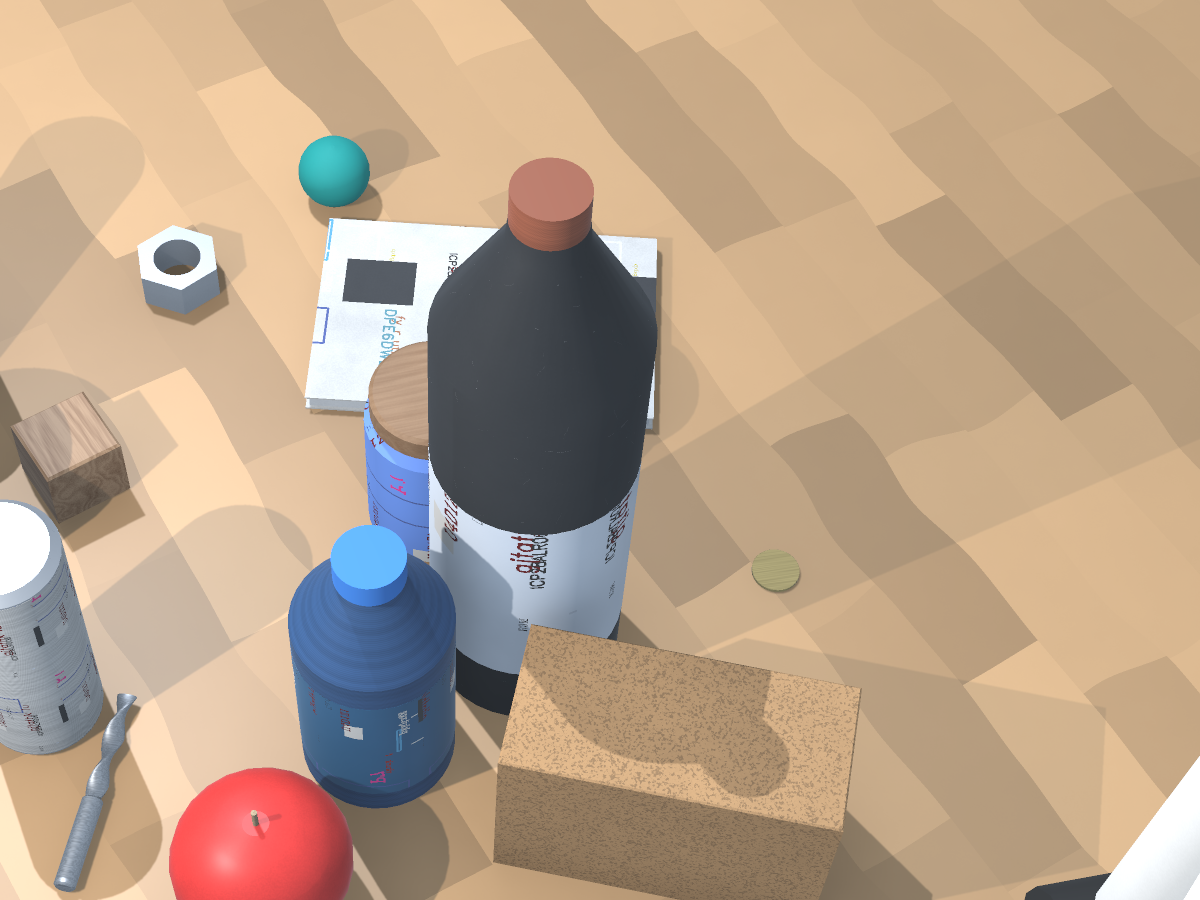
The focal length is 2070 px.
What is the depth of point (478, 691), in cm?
94.7
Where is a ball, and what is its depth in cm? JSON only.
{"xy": [334, 171], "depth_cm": 109.7}
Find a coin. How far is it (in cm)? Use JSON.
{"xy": [775, 570], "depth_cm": 100.8}
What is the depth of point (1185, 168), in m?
1.183
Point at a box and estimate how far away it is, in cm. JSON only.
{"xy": [672, 771], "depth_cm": 83.6}
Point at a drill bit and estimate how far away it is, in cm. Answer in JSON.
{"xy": [92, 800], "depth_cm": 90.9}
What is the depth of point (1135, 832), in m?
0.941
